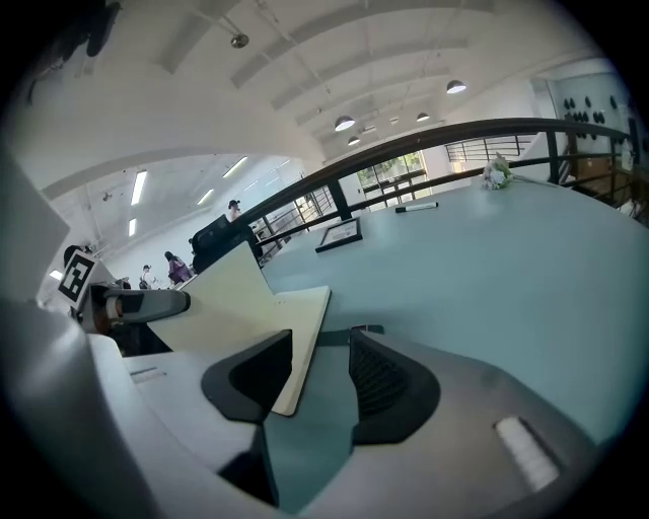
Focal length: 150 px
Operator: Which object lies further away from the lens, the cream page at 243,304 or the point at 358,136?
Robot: the point at 358,136
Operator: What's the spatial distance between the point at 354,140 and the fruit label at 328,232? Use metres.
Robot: fruit label not found
